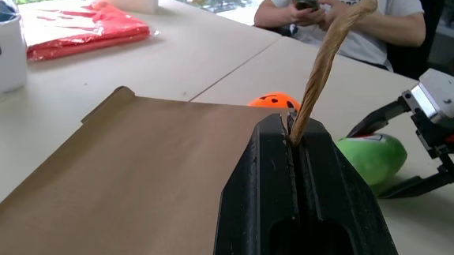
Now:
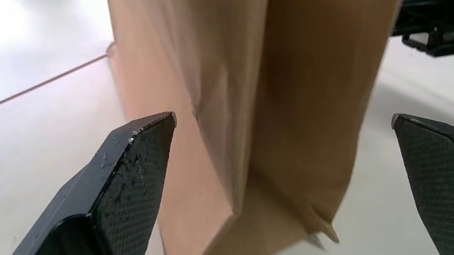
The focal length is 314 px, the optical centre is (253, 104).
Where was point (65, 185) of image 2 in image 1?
on the gripper
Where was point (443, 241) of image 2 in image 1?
on the gripper
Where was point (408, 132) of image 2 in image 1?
on the gripper
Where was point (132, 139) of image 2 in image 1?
on the gripper
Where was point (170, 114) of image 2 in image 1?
on the gripper
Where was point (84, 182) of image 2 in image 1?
on the gripper
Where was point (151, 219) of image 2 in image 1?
on the gripper
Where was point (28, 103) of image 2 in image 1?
out of view
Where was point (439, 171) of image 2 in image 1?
on the gripper
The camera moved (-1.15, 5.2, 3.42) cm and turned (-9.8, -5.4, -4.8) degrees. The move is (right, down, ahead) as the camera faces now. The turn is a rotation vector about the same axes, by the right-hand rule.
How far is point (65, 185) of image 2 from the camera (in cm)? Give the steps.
Match in image 1: it moves with the camera, so can't triangulate
Estimated depth ≈ 6.3 cm
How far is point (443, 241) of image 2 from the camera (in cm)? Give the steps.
Match in image 1: it moves with the camera, so can't triangulate
Estimated depth ≈ 7.6 cm
